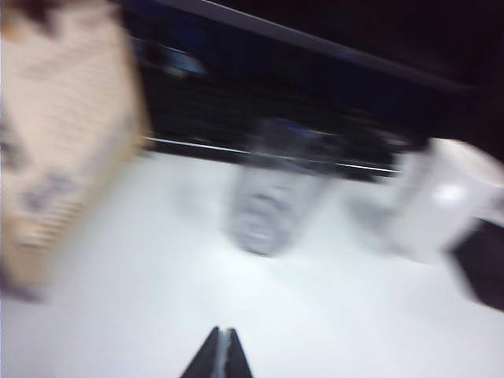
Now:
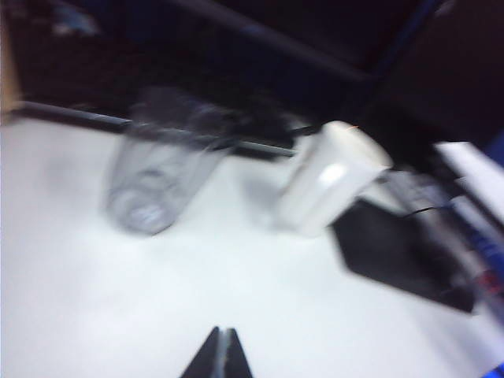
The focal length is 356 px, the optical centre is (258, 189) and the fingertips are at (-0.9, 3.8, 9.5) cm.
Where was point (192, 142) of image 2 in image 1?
[300, 168]
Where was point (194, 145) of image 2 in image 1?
[302, 170]
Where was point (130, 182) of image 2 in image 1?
[248, 205]
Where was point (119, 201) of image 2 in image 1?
[239, 223]
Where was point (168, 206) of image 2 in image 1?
[281, 227]
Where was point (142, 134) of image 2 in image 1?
[258, 162]
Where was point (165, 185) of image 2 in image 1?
[278, 208]
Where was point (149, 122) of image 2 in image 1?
[265, 152]
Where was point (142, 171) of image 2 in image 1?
[258, 195]
